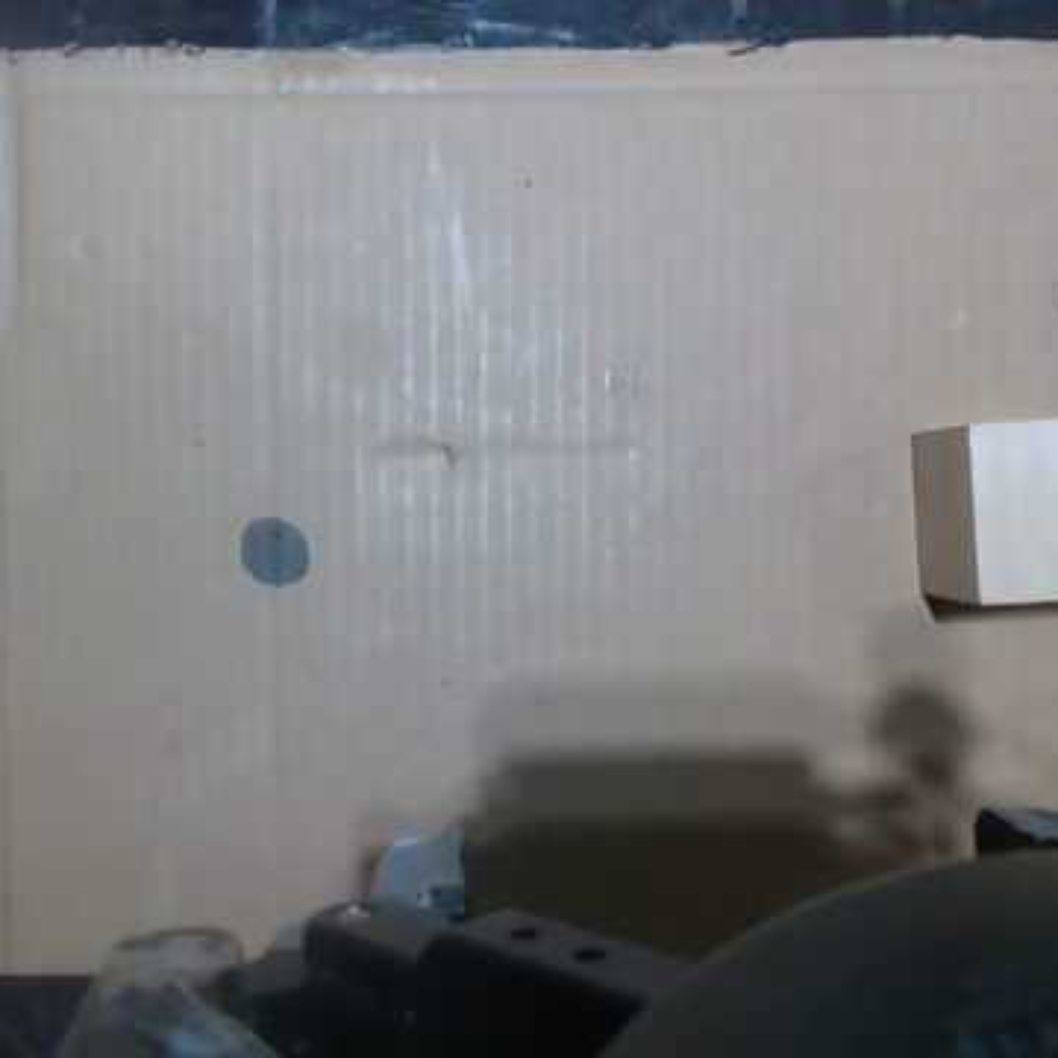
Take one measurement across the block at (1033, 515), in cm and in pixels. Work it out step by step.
Actual size ≈ 5.0 cm
Edges: (1027, 421), (1039, 599)
Size in the image = √((1039 − 1027)² + (599 − 421)²) = 178 px
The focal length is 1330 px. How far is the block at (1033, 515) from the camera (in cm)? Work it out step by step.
Depth = focal length × actual size / size in the image = 1330 × 5.0 / 178 = 37.4 cm
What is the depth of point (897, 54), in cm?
41.6
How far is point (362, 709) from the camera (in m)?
0.419
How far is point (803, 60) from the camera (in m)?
0.416
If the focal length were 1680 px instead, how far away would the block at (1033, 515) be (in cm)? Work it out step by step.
Depth = focal length × actual size / size in the image = 1680 × 5.0 / 178 = 47.2 cm
